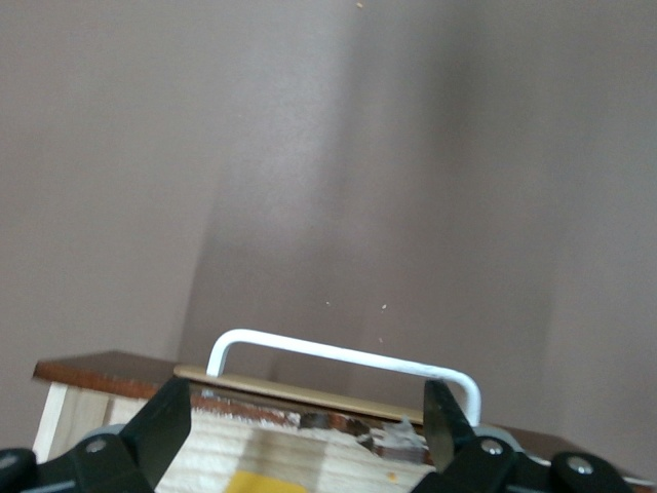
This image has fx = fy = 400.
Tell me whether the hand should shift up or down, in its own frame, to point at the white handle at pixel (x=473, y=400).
down

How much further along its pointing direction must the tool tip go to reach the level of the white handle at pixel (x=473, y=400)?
about 114 mm

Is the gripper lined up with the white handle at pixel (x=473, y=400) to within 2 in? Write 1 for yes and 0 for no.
0

